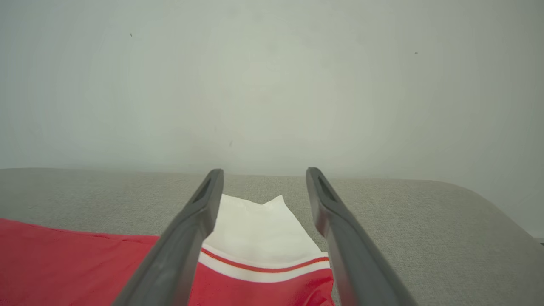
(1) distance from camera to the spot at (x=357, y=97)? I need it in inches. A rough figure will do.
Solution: 17 in.
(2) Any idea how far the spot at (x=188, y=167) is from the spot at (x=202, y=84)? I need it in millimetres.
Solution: 218 mm.
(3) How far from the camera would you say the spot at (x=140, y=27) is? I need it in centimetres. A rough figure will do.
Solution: 41 cm.
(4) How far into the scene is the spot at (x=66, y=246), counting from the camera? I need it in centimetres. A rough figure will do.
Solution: 23 cm.
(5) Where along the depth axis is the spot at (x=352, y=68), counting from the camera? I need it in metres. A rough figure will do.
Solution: 0.41 m.
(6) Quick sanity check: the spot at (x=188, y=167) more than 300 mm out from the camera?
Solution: Yes.
